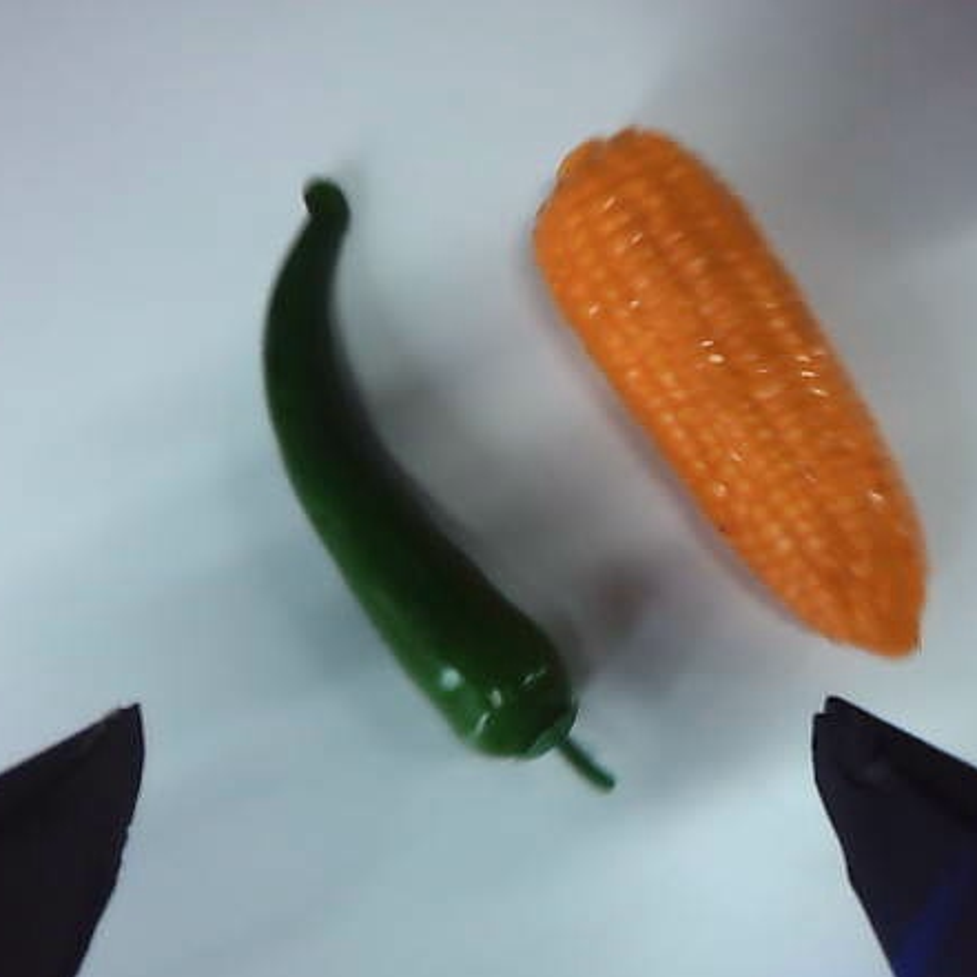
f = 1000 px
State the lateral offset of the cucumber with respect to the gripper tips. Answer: 0.019 m left, more or less.
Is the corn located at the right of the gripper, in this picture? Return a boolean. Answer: true
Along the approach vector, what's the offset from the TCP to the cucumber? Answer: Around 0.106 m forward.
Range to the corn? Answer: Looks like 0.216 m.
